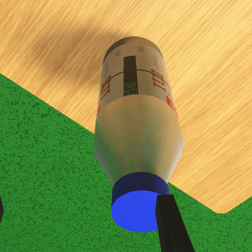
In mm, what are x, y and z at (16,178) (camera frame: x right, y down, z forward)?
(-127, 61, 394)

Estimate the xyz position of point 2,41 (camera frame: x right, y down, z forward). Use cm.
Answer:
(-10.9, -7.5, 30.0)

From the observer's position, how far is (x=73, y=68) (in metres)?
0.315

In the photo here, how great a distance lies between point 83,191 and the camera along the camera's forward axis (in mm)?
406

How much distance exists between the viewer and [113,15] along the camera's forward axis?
28.9 centimetres

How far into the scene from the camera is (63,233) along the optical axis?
17.67 inches

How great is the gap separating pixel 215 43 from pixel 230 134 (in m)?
0.100

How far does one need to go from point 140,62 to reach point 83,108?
0.104 m

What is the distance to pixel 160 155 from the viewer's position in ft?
0.614

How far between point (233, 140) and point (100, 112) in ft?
0.624

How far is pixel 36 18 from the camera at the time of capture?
289 mm

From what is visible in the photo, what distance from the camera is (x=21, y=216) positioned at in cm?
43.1

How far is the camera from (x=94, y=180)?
1.302 feet

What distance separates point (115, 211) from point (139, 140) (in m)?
0.040

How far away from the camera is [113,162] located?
0.619 ft

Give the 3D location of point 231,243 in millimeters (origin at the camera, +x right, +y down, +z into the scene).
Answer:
(136, 153, 459)
